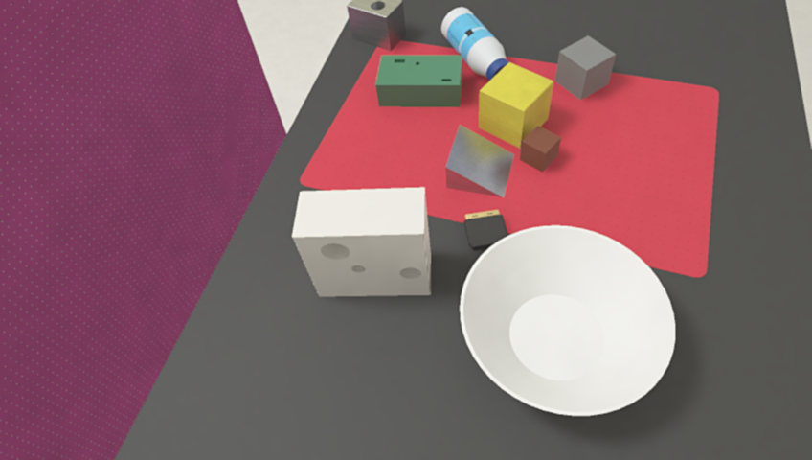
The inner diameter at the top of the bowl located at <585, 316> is 15.9 cm.
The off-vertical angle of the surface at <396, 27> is 0 degrees.
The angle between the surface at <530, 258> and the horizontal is 50 degrees.
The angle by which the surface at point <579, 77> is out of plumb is 0 degrees.
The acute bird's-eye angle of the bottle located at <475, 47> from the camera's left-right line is 66 degrees.
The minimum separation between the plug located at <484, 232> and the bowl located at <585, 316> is 4.0 cm.
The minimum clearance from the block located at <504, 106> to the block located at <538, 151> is 0.9 cm.
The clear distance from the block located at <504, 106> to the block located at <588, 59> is 4.9 cm.
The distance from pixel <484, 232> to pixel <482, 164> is 8.2 cm.
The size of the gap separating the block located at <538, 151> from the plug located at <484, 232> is 7.1 cm.
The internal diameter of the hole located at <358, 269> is 1.2 cm.
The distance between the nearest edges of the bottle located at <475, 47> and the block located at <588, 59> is 5.0 cm.
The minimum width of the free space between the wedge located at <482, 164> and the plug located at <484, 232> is 2.1 cm.
